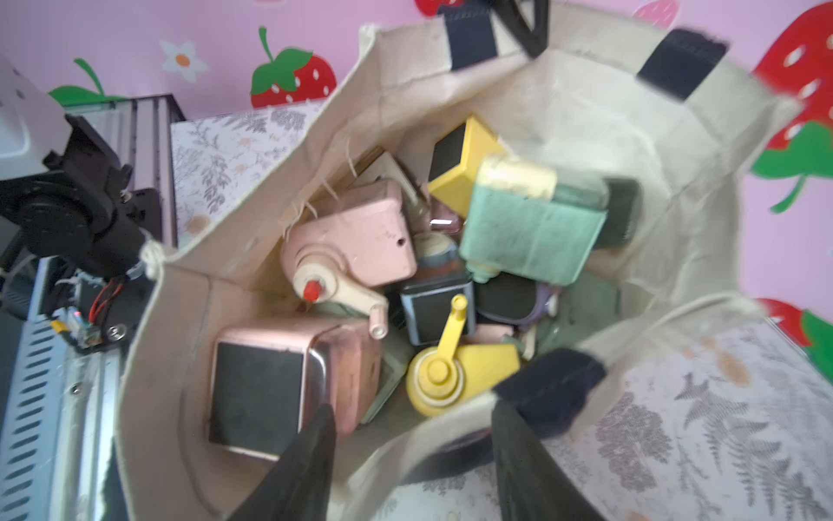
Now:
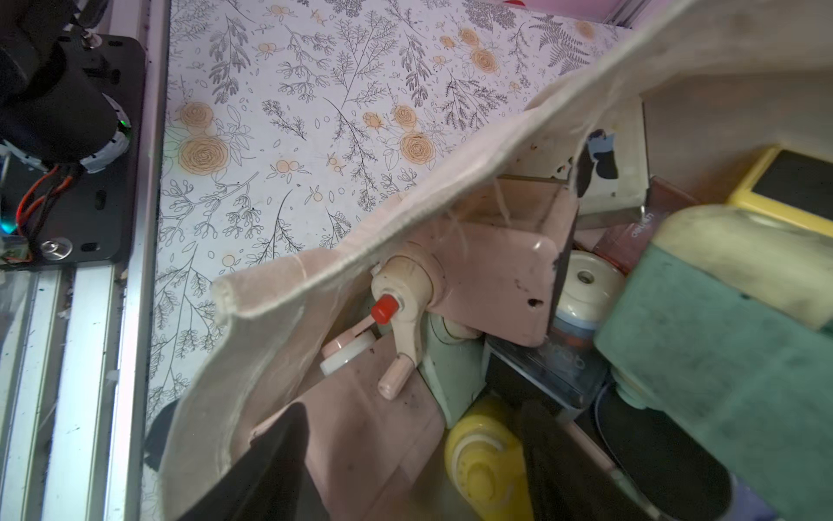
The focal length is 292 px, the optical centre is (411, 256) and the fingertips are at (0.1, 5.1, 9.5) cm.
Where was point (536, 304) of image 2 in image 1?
[403, 242]
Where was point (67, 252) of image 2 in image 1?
[123, 333]
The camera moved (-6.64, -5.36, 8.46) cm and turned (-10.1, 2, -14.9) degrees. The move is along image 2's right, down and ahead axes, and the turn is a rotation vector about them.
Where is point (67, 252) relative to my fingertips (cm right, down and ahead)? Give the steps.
Match in image 1: (123, 333)
Lens distortion: small, but non-square pixels can throw off triangulation
Estimated depth: about 20.3 cm
Right of the camera = (x - centre x) * depth / focal length = (67 - 411) * 20.3 / 292 = -23.9 cm
Down from the camera = (y - centre y) * depth / focal length = (252 - 256) * 20.3 / 292 = -0.3 cm
From the fingertips = (right, down, depth) - fingertips = (-23.9, -0.3, 20.3) - (0.1, 5.1, 9.5) = (-24.0, -5.4, 10.8) cm
Would the fingertips close on that exact spot? no
